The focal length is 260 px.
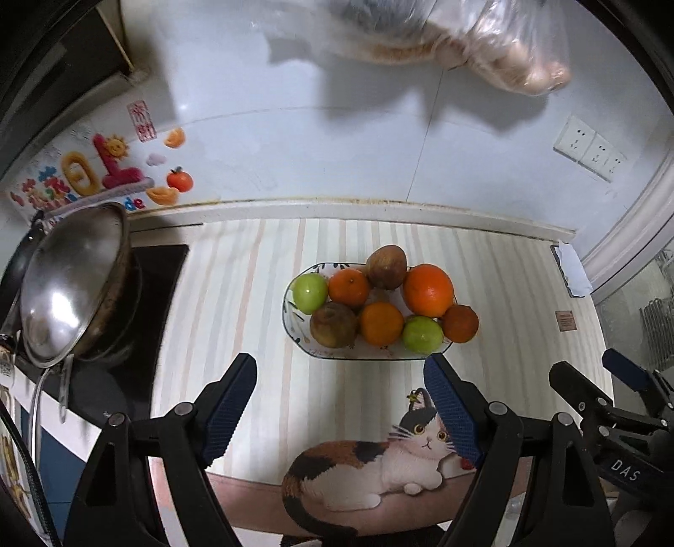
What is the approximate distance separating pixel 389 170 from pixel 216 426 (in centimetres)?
44.8

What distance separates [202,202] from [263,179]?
0.15 m

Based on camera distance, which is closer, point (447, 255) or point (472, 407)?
point (472, 407)

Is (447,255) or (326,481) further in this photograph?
(447,255)

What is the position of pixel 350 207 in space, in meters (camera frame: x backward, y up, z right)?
(-0.481, 0.151, 0.023)

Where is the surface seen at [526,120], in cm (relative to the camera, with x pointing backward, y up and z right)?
(-27.8, 27.7, 31.5)

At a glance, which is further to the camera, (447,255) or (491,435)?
(447,255)

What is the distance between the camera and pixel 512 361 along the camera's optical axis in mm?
373

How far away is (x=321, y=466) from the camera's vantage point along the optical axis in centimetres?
29.3

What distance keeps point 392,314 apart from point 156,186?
51.4 centimetres

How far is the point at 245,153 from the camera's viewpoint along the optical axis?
1.234 feet

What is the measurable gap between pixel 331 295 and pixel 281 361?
0.12 m

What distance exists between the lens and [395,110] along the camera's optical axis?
0.31 metres

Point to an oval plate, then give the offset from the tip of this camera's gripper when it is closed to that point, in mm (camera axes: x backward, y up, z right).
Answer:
[294, 332], offset (-236, -33, -63)

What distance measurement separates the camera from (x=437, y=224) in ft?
1.69

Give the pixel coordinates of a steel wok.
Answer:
[71,282]

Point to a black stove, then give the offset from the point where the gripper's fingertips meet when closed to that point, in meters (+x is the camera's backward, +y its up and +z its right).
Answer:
(160, 269), offset (-0.301, 0.067, -0.359)

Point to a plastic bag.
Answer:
[463,38]

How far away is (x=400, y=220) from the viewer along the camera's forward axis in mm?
509

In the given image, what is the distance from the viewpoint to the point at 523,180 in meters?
0.39

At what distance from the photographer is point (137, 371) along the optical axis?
1.084 feet
